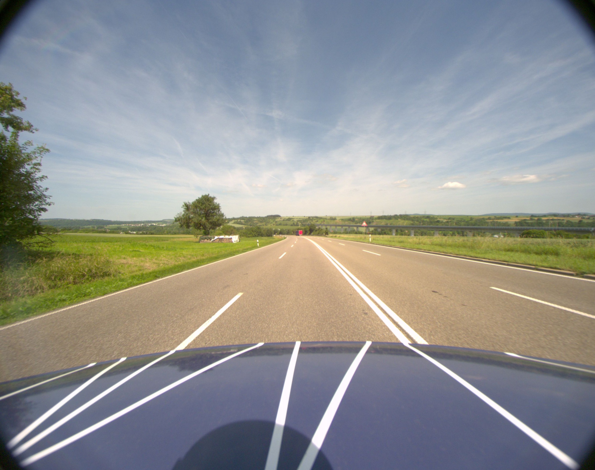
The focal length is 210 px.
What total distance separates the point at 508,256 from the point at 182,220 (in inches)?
2145

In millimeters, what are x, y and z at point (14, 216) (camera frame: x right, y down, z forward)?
(-10057, -745, 7389)

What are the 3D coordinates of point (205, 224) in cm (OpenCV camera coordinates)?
(-2130, -284, 4751)

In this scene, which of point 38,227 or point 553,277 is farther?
point 38,227

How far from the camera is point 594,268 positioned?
673 cm

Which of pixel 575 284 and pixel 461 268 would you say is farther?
pixel 461 268

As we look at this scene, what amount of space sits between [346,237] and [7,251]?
46.0 m

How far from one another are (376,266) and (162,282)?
29.7ft

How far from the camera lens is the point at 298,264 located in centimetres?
1141

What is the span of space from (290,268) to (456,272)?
6.74 metres

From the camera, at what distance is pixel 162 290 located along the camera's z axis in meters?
6.78

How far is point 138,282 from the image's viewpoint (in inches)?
303

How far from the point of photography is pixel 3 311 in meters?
4.90

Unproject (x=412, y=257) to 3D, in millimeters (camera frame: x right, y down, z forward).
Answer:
(6829, 1224, 12528)

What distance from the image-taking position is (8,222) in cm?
640

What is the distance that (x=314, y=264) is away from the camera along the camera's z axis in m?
11.0

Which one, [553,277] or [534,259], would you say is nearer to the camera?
[553,277]

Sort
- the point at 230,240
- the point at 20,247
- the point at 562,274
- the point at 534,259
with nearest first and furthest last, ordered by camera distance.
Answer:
1. the point at 562,274
2. the point at 20,247
3. the point at 534,259
4. the point at 230,240

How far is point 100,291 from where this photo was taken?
21.1ft

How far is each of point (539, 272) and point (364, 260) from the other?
21.5ft

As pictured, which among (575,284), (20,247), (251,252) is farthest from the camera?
(251,252)

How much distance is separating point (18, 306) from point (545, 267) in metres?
16.2

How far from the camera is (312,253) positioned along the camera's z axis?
1702 cm
